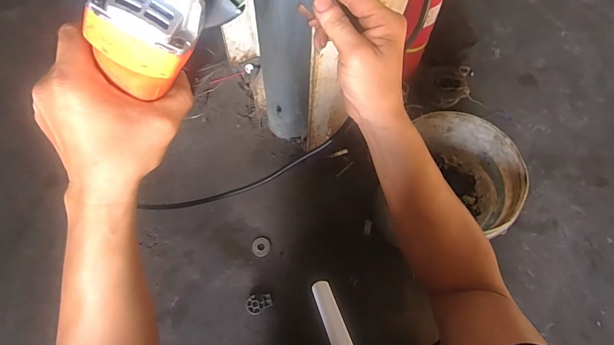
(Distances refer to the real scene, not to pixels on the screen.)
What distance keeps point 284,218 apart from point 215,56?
551 mm

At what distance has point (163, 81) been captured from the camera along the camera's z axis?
0.273 m

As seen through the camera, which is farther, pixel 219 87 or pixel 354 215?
pixel 219 87

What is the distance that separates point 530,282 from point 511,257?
6.6 centimetres

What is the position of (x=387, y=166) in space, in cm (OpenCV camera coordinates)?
(8.1, -0.6, 36.0)

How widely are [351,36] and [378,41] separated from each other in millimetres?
24

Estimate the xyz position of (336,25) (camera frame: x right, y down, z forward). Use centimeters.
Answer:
(2.5, -12.5, 30.5)

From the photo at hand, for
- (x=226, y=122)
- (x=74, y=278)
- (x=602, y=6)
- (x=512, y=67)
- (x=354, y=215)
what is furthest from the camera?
(x=602, y=6)

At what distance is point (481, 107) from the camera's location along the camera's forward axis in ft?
3.440

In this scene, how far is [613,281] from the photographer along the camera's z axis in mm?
843

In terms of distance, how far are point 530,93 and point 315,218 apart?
2.557 ft

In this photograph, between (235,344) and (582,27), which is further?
(582,27)

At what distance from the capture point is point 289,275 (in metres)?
0.813

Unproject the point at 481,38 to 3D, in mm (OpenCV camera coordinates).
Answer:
(569, -437, 1164)

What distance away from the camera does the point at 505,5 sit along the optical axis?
1.243 m

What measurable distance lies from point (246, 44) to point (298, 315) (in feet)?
2.432

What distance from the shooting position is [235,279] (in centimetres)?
80.8

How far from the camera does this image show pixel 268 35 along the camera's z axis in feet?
2.186

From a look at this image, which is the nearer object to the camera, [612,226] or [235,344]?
[235,344]

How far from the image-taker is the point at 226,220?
0.888 meters

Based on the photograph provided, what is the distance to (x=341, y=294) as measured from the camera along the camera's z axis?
2.644ft

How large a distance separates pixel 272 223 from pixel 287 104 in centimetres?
28.8

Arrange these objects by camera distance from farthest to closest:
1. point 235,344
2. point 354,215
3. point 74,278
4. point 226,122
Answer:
1. point 226,122
2. point 354,215
3. point 235,344
4. point 74,278
